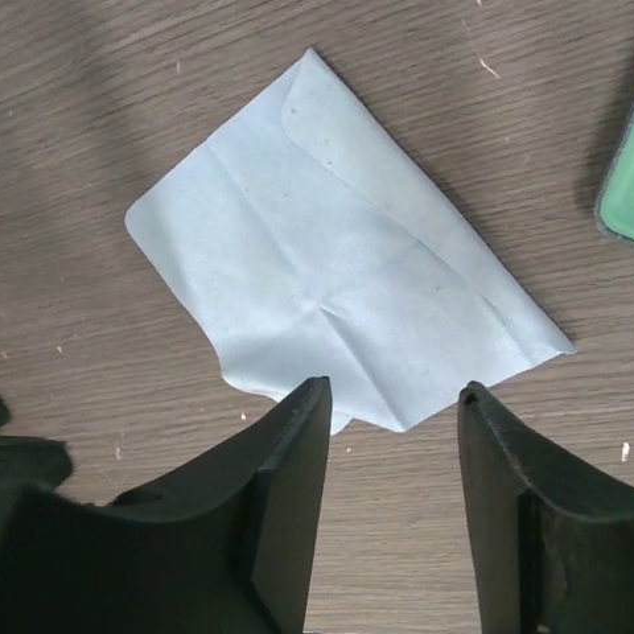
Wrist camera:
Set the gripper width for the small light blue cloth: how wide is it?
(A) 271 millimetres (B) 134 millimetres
B
